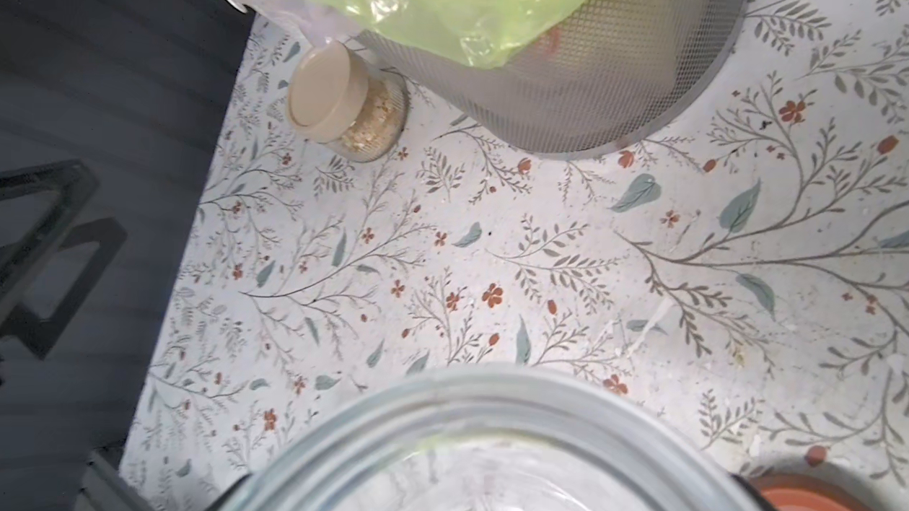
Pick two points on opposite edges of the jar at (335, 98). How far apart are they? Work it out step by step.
Real span ≈ 10.0 cm
Edge pixels: (296, 71), (395, 140)
Apparent span = √((395 - 296)² + (140 - 71)²) = 121 px
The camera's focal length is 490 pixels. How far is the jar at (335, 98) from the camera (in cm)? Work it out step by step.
Depth = focal length × real span / apparent span = 490 × 10.0 / 121 = 40.5 cm
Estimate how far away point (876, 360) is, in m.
0.234
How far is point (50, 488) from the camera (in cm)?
57.5
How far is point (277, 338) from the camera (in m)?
0.476
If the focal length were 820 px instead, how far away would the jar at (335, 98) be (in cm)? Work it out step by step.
Depth = focal length × real span / apparent span = 820 × 10.0 / 121 = 67.8 cm
